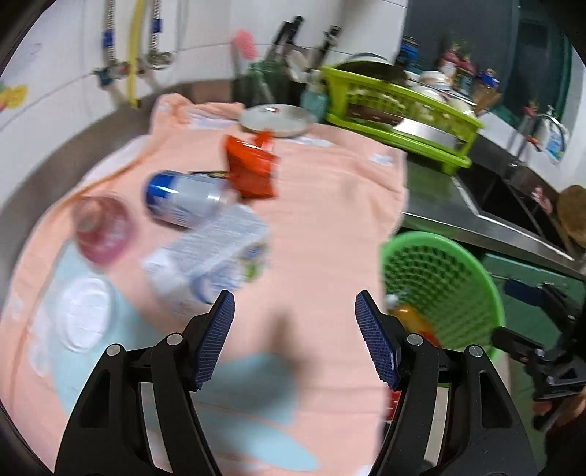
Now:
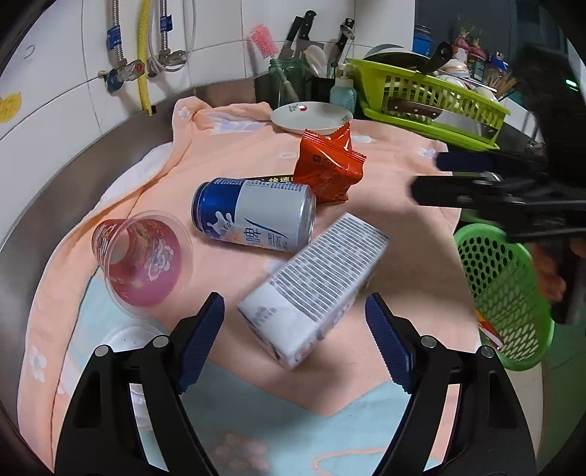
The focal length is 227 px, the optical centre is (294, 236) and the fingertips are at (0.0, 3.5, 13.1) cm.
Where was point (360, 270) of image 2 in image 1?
[223, 246]
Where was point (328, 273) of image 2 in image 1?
[202, 246]
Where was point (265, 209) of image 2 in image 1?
[187, 197]
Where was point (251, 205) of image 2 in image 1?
[178, 193]
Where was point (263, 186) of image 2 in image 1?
[189, 179]
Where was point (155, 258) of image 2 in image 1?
[113, 229]
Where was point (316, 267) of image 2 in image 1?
[195, 241]
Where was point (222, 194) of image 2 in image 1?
[160, 183]
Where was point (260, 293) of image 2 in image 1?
[156, 255]
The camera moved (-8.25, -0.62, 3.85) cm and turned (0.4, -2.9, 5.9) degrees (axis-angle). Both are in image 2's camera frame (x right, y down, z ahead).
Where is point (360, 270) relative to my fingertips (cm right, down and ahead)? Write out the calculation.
In image 1: (223, 246)
Lens distortion: small
Without the rotation = (223, 246) rotated by (-0.4, 2.9, -5.9) degrees = (237, 254)
Disparity in x = 237 - 360 = -123 px
Pixels from centre = 237 - 294 = -57 px
Depth = (focal length × move right - pixels from centre × move ahead) / disparity = (227 × (-8.25) - (-57) × 3.85) / (-123) = (-1872.75 - (-219.45)) / (-123) = -1653.3 / (-123) = 13.4 cm
Right of the camera = (x - centre x) × depth / focal length = (360 - 294) × 13.4 / 227 = 3.9 cm
Down from the camera = (y - centre y) × depth / focal length = (270 - 236) × 13.4 / 227 = 2.0 cm
Offset = (right, down, depth) - fingertips = (3.9, 2.0, 13.4) - (0.0, 3.5, 13.1) = (3.9, -1.5, 0.3) cm
Between the fingers? maybe
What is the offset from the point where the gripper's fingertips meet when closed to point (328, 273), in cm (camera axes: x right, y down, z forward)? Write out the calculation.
In image 1: (202, 246)
Lens distortion: small
Without the rotation = (202, 246) rotated by (-0.4, 2.9, -5.9) degrees = (217, 256)
Disparity in x = 217 - 328 = -111 px
Pixels from centre = 217 - 294 = -77 px
Depth = (focal length × move right - pixels from centre × move ahead) / disparity = (227 × (-8.25) - (-77) × 3.85) / (-111) = (-1872.75 - (-296.45)) / (-111) = -1576.3 / (-111) = 14.2 cm
Right of the camera = (x - centre x) × depth / focal length = (328 - 294) × 14.2 / 227 = 2.1 cm
Down from the camera = (y - centre y) × depth / focal length = (273 - 236) × 14.2 / 227 = 2.3 cm
Offset = (right, down, depth) - fingertips = (2.1, 2.3, 14.2) - (0.0, 3.5, 13.1) = (2.1, -1.2, 1.1) cm
Between the fingers? maybe
